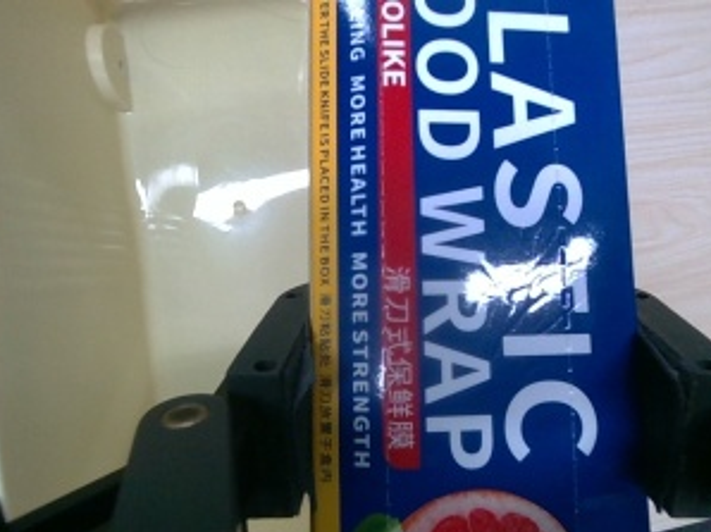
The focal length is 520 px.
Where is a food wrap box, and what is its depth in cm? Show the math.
Position in the image: (475, 289)
Edges: (313, 287), (633, 284)
Size in the image = √((633 - 313)² + (287 - 284)²) = 320 px
True size ≈ 5.5 cm
Distance from the camera = focal length · true size / size in the image = 520 · 5.5 / 320 = 8.9 cm
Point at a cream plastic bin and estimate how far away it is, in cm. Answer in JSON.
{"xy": [106, 113], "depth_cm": 31.5}
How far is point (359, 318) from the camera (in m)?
0.086
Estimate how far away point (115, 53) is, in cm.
31.7
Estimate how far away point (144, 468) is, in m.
0.059
